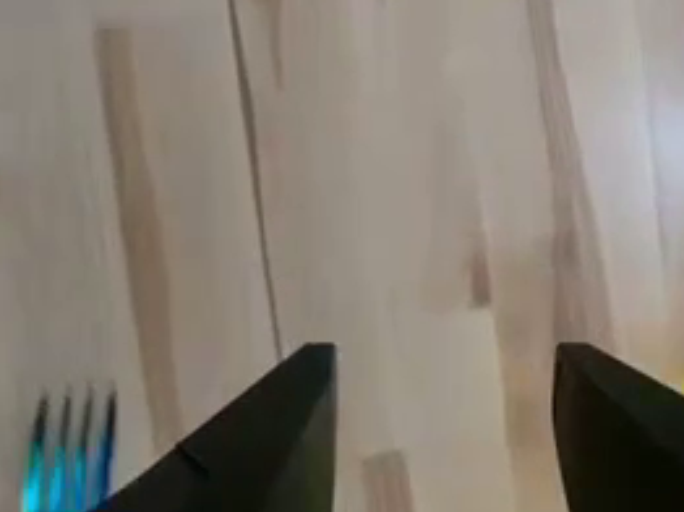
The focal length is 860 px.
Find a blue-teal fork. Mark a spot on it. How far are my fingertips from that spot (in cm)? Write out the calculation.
Where the fingertips would meet: pixel (469, 391), depth ≈ 10.9 cm
Blue-teal fork: pixel (71, 445), depth ≈ 25.7 cm
Forward = object depth − fingertip depth = 25.7 − 10.9 = 14.8 cm
Right of the fingertips ≈ -10.6 cm
Down from the fingertips ≈ 4.2 cm
Total distance = √(forward² + right² + down²) = √(14.8² + (-10.6)² + 4.2²) = 18.7 cm
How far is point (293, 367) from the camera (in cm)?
9.6
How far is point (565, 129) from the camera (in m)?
0.341
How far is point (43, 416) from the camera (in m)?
0.253
